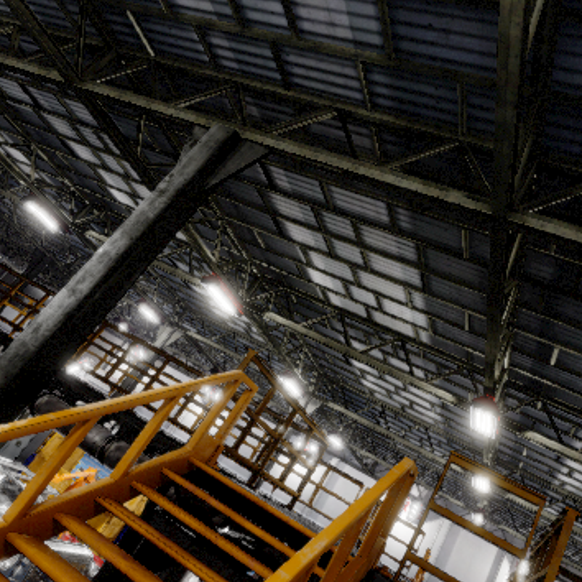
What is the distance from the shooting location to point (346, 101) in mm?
7466

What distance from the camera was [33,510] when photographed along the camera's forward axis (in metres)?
4.44

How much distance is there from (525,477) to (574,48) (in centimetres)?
1766

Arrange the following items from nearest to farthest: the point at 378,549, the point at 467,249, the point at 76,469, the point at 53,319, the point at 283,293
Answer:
1. the point at 378,549
2. the point at 53,319
3. the point at 467,249
4. the point at 283,293
5. the point at 76,469

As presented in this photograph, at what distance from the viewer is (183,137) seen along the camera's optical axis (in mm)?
11513

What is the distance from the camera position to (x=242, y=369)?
6.50m

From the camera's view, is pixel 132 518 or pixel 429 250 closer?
pixel 132 518

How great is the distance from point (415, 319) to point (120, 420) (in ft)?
21.9

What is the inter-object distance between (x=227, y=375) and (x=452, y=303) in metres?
6.23

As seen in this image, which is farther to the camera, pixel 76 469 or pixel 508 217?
pixel 76 469

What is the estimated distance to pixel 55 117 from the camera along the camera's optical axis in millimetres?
14919

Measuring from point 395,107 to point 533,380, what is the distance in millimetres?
7704

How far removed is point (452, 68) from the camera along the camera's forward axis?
19.2 ft

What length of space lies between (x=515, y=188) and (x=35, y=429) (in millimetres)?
5060

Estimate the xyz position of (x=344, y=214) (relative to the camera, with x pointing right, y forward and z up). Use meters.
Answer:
(1.10, 10.14, 1.50)

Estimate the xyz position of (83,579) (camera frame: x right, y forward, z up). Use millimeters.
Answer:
(-1419, 4149, -2040)

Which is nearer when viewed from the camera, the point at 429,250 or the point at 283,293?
the point at 429,250

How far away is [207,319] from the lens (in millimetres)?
25390

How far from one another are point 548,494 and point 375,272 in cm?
1346

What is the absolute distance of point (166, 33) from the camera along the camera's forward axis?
875cm

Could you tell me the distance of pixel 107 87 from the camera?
30.2 feet

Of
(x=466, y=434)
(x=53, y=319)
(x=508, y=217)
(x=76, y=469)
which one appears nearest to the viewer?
(x=508, y=217)

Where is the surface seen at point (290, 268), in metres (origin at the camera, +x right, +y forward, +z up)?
(0.09, 14.41, 0.62)
